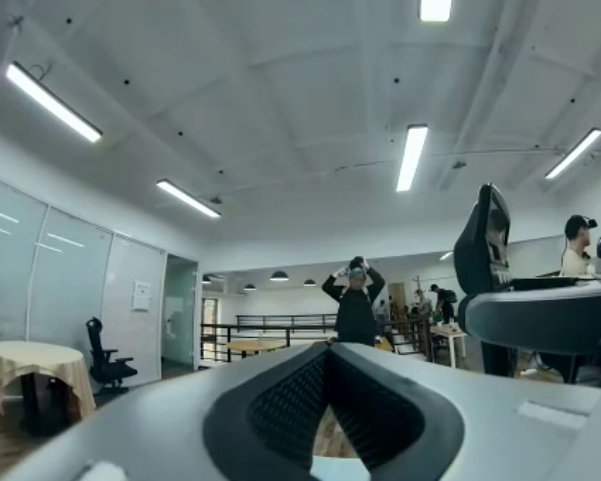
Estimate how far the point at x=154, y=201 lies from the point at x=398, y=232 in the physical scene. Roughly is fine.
approximately 4.55 m
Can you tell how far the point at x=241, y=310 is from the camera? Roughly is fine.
approximately 5.98 m
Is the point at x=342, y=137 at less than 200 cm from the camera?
no
